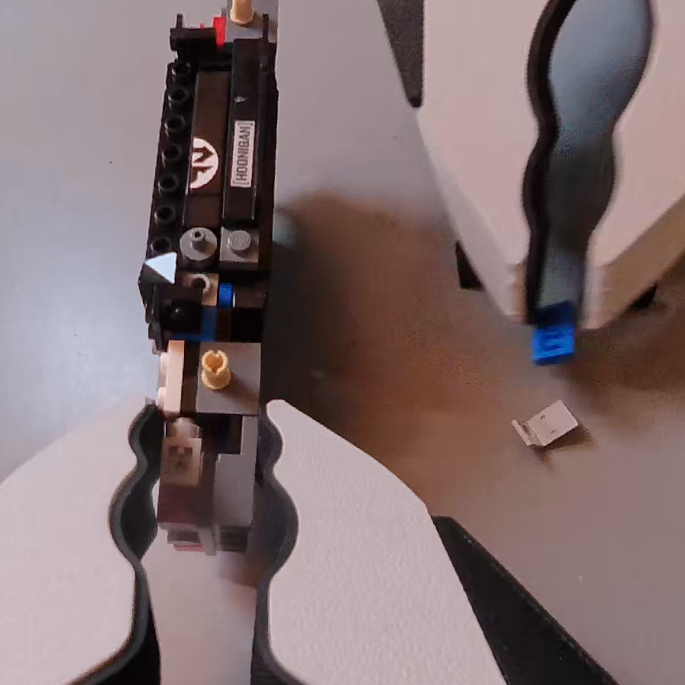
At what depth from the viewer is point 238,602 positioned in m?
0.158

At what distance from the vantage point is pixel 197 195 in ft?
0.461

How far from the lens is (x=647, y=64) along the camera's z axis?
0.461 ft

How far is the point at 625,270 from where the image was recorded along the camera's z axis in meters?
0.151

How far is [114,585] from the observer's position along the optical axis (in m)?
0.071

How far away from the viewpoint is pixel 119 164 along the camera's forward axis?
0.248 metres
